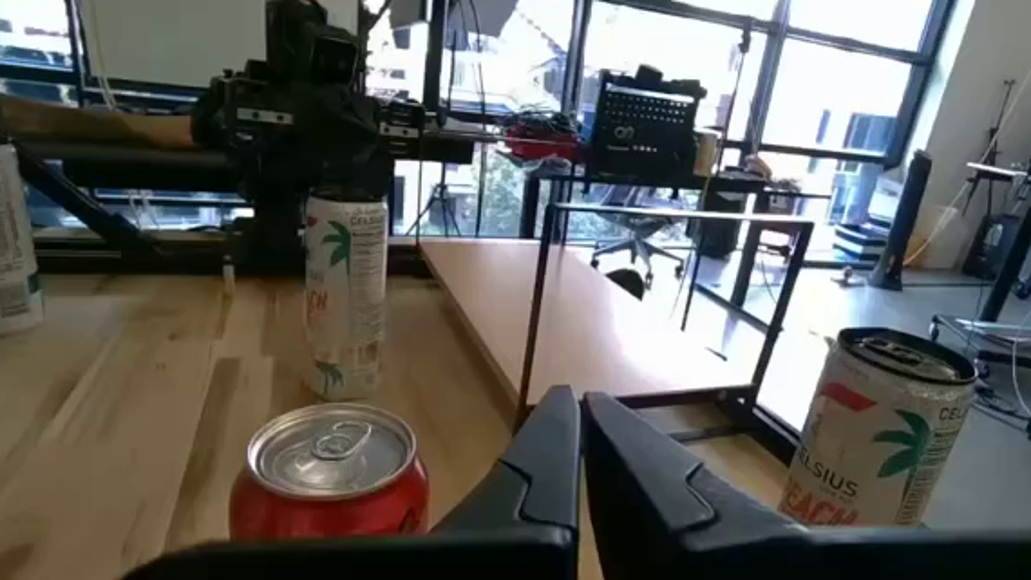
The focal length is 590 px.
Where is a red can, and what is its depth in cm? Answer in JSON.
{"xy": [331, 481], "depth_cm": 18.0}
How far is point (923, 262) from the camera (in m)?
4.812
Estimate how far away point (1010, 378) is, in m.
2.815
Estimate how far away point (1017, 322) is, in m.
3.328
